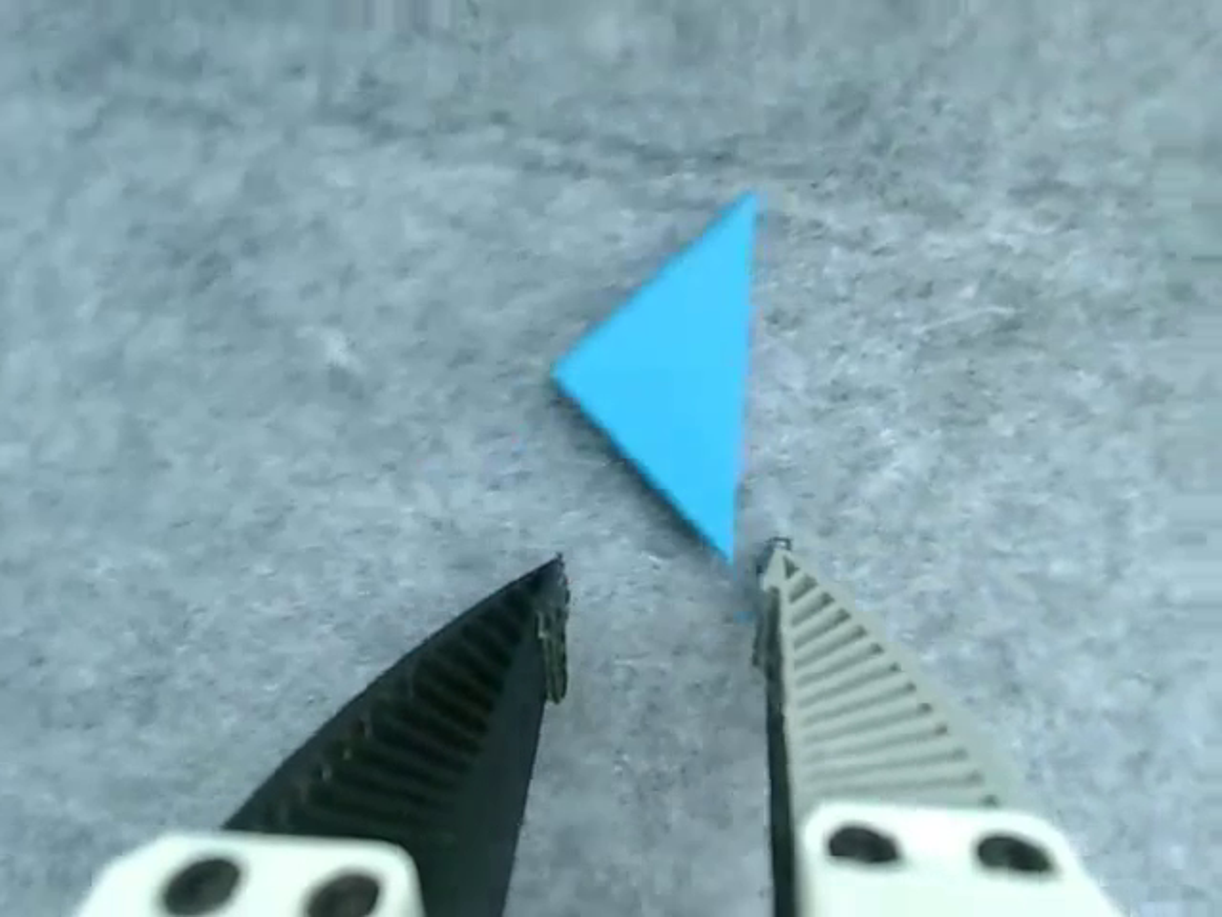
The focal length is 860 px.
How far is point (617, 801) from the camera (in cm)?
13.7
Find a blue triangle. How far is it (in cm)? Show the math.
Position in the image: (673, 373)
Edge pixels: (557, 362), (747, 377)
Apparent size = sqrt((747 - 557)**2 + (377 - 362)**2) = 191 px
Physical size ~ 2.5 cm
Depth = focal length * physical size / apparent size = 860 * 2.5 / 191 = 11.3 cm
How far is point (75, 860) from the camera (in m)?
0.149
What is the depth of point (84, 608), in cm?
13.3
